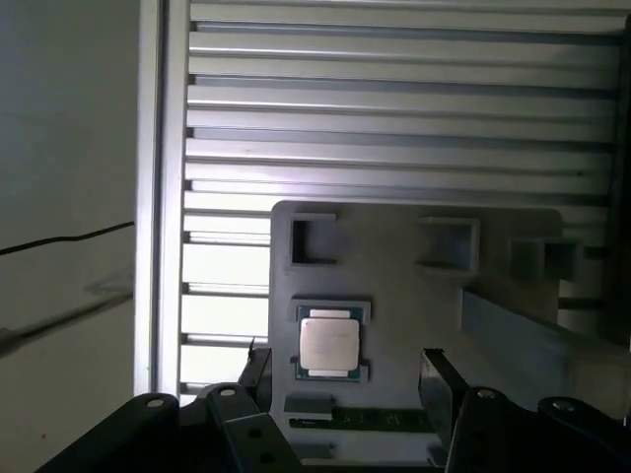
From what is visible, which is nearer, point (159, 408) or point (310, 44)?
point (159, 408)

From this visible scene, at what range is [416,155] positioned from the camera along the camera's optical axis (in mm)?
293

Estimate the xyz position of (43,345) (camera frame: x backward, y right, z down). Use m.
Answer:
(-1.153, -0.816, 0.312)

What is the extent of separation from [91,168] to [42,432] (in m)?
0.812

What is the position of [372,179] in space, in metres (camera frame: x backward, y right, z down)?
(-0.294, 0.042, -0.046)

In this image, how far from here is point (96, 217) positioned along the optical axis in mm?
1136

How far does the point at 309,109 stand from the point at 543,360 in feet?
0.727

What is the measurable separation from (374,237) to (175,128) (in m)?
0.172

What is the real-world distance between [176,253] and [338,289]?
0.416 ft

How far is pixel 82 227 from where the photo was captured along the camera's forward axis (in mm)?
1137

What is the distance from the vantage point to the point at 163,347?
303 millimetres

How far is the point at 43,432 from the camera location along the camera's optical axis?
46.16 inches

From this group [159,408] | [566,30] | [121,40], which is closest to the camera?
[159,408]

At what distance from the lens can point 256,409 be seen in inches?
3.83

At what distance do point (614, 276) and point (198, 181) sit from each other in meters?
0.317

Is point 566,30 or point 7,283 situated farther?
point 7,283

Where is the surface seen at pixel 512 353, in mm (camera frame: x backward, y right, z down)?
(-205, 104, 59)

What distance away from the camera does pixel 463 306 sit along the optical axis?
11.27 inches

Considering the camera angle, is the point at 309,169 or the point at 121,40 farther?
the point at 121,40

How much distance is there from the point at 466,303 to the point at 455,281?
0.060ft

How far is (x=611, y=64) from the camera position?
0.285 m

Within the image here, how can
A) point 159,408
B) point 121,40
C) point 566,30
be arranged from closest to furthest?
point 159,408, point 566,30, point 121,40

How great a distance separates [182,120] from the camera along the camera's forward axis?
29.4cm
